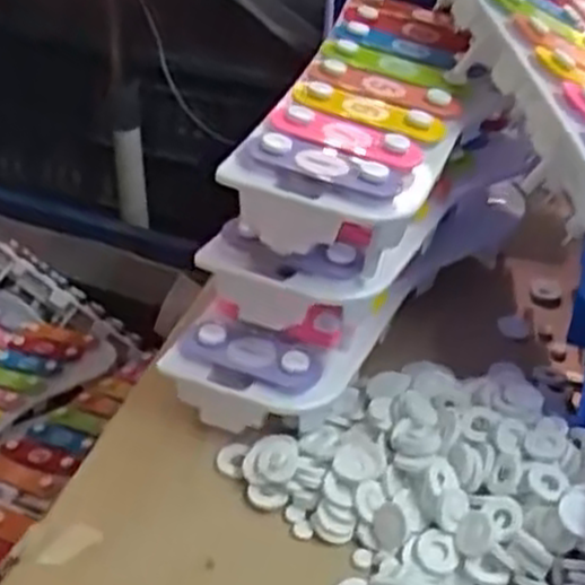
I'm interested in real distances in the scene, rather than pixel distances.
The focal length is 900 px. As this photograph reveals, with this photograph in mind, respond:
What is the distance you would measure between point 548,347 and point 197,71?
102.1 centimetres

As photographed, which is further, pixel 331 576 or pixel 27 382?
pixel 27 382

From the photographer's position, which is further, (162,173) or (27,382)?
(162,173)

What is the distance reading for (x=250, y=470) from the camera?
353 mm

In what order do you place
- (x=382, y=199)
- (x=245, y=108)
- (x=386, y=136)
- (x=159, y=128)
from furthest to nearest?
(x=159, y=128), (x=245, y=108), (x=386, y=136), (x=382, y=199)

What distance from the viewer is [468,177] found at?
1.354ft

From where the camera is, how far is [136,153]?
113.7 centimetres

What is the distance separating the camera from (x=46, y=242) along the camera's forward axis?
3.402 ft

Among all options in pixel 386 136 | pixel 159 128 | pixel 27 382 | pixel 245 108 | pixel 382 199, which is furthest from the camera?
pixel 159 128

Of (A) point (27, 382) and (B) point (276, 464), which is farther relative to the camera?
(A) point (27, 382)

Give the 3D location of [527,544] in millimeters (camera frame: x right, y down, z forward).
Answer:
(82, 87, 315)

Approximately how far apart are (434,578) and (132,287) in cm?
73.7

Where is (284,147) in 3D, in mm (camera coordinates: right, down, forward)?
(-3, -52, 320)

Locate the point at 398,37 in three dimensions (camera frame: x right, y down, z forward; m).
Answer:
(0.051, -0.124, 0.428)

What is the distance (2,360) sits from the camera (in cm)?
92.0

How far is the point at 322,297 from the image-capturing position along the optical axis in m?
0.332

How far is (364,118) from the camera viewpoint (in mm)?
354

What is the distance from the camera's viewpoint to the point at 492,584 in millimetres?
313

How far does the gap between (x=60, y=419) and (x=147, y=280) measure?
19.8 cm

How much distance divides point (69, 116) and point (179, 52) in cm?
21.5

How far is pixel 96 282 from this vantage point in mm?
1034

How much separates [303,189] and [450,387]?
0.114 meters

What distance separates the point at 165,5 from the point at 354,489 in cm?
105.2
